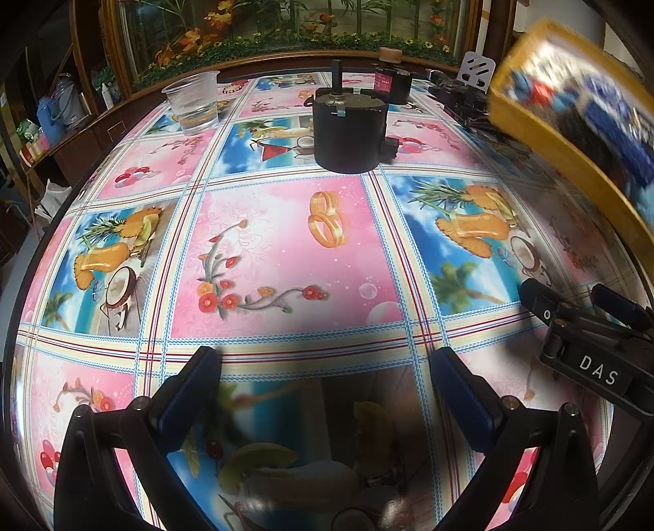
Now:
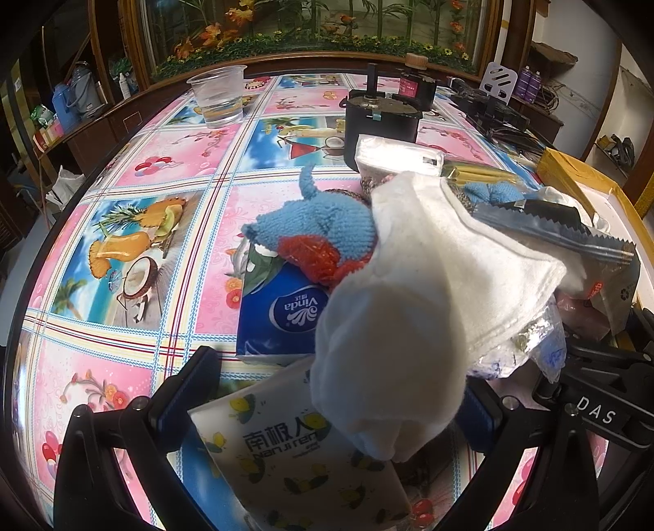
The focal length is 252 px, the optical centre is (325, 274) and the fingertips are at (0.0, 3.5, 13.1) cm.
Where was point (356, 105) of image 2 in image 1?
[322, 103]
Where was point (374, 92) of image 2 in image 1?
[339, 88]
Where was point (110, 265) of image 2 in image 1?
[93, 276]
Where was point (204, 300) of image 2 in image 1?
[179, 306]
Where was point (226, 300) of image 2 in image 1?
[198, 304]
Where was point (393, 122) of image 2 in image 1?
[358, 117]
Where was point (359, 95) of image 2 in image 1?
[326, 93]
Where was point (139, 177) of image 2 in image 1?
[119, 188]
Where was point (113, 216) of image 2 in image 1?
[95, 228]
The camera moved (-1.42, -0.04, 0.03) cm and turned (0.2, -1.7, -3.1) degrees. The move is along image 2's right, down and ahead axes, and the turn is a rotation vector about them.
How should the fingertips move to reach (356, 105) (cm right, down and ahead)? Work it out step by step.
In image 1: (322, 103)
Lens distortion: too large to triangulate
Depth by eye ≈ 15.5 cm
Right of the camera ≈ 2.3 cm
Down from the camera ≈ -12.6 cm
Offset = (right, down, depth) − fingertips = (2.3, -12.6, 15.5) − (0.0, 3.5, 13.1) = (2.3, -16.1, 2.4) cm
Between the fingers? no
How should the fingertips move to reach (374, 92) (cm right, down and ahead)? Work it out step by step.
In image 1: (339, 88)
Lens distortion: too large to triangulate
Depth by eye ≈ 15.4 cm
Right of the camera ≈ 3.8 cm
Down from the camera ≈ -14.1 cm
Offset = (right, down, depth) − fingertips = (3.8, -14.1, 15.4) − (0.0, 3.5, 13.1) = (3.8, -17.6, 2.3) cm
Between the fingers? no
